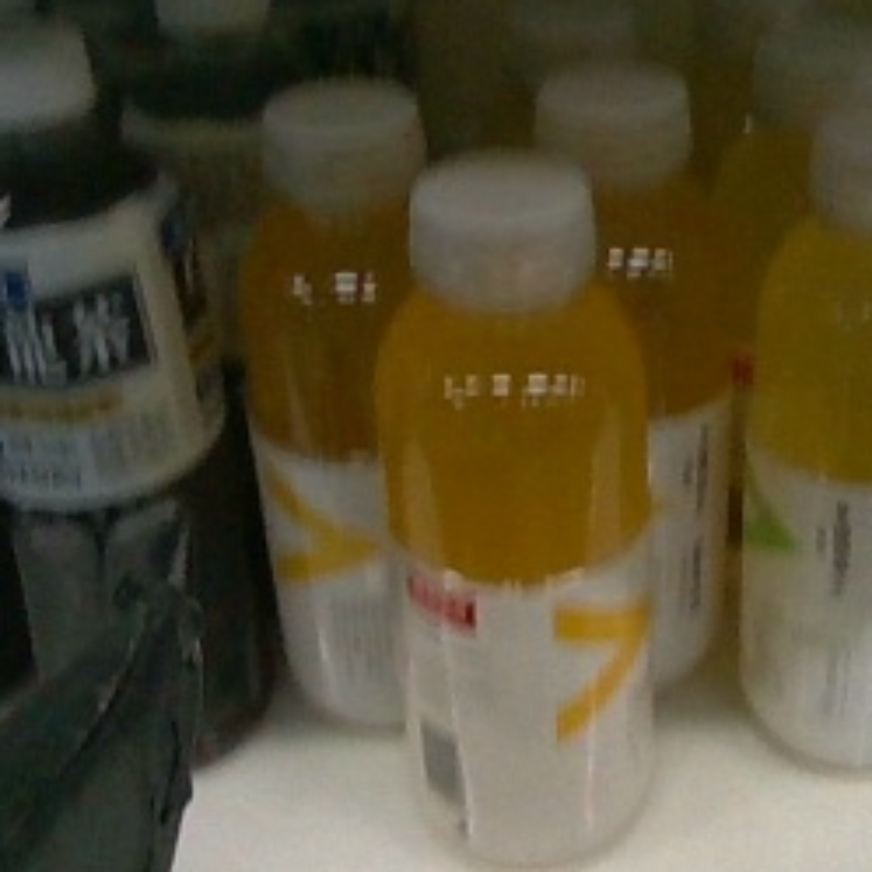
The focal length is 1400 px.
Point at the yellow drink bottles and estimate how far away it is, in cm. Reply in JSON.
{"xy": [513, 485], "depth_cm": 30.5}
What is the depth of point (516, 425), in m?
0.302
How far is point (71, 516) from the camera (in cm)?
34.3
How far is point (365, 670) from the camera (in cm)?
38.8
